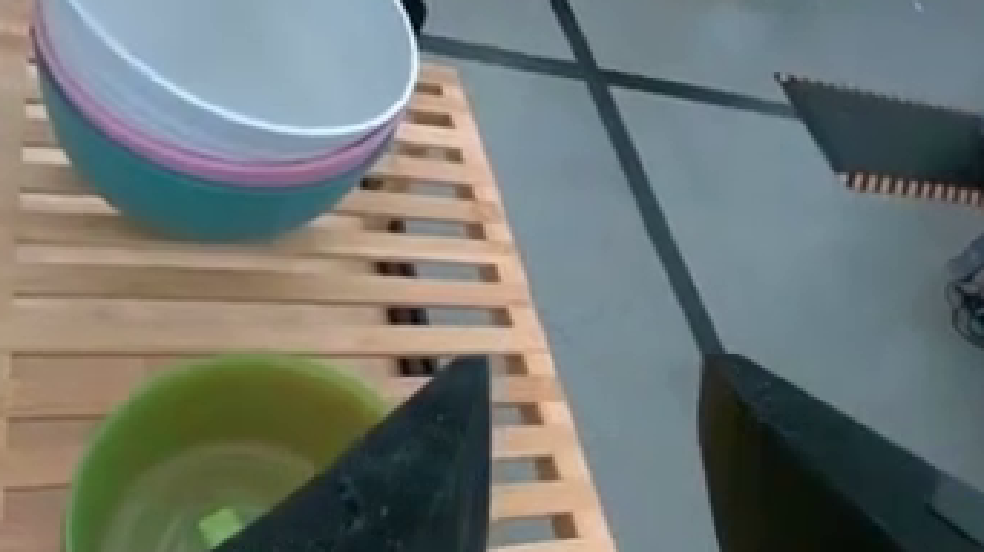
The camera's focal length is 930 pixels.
Question: The pink bowl at pixel [257, 173] lands on which side, left or right, if the image is flipped side-to-side?
Answer: right

Question: Would cropping away the left half of this picture keep the part of the teal bowl at pixel [188, 208] in view?
Answer: no

